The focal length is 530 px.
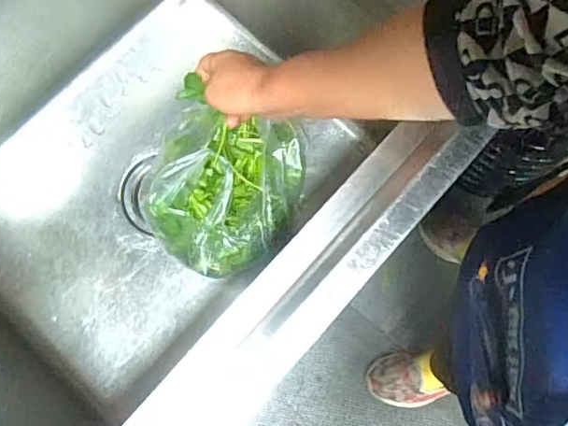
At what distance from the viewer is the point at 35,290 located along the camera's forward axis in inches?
26.12

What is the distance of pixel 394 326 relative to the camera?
1182 millimetres

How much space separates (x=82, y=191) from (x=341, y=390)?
2.418ft

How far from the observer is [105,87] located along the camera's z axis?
72.0cm

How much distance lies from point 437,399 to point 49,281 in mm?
851

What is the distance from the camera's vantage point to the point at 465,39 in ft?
1.099

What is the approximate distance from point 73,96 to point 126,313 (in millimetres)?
302

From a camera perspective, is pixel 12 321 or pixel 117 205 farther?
pixel 117 205

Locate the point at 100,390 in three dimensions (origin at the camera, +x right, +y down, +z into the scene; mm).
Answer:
(-220, 213, 630)

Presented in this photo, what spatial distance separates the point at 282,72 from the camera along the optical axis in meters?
0.444

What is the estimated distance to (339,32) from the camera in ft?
1.844

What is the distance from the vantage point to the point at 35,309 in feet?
2.155

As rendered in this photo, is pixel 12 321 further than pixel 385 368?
No

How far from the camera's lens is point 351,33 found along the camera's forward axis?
543 millimetres

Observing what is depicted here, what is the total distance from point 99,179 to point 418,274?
2.449 feet

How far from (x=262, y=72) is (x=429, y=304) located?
866 mm

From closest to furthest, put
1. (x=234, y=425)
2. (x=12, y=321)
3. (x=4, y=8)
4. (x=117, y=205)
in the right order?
(x=4, y=8)
(x=12, y=321)
(x=117, y=205)
(x=234, y=425)

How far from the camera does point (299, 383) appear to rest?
1167 millimetres

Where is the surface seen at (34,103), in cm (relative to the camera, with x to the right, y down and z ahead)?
(-33.5, -14.7, 70.3)

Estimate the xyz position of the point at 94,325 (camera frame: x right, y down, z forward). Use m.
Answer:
(-0.237, 0.141, 0.660)

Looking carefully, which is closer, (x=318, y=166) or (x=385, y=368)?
(x=318, y=166)

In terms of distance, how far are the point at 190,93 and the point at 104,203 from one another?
24.0 cm

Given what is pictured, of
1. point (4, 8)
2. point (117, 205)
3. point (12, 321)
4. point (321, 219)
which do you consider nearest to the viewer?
point (321, 219)
